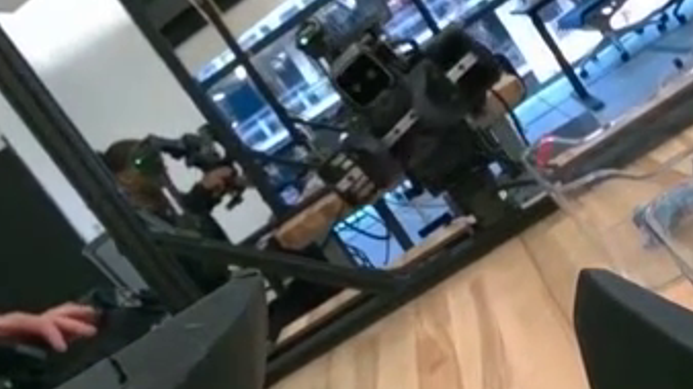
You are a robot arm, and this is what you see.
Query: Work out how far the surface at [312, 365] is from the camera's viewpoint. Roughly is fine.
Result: 80 cm.
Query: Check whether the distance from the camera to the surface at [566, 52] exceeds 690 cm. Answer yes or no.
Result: No.
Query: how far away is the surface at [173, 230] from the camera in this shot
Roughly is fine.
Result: 79 cm.
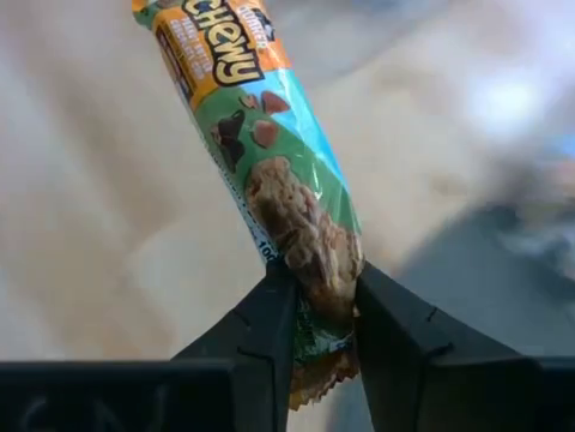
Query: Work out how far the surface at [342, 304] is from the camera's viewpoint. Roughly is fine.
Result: 9 cm.
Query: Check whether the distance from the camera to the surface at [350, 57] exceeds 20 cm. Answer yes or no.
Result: Yes.
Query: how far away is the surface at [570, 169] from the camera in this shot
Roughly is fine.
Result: 21 cm.
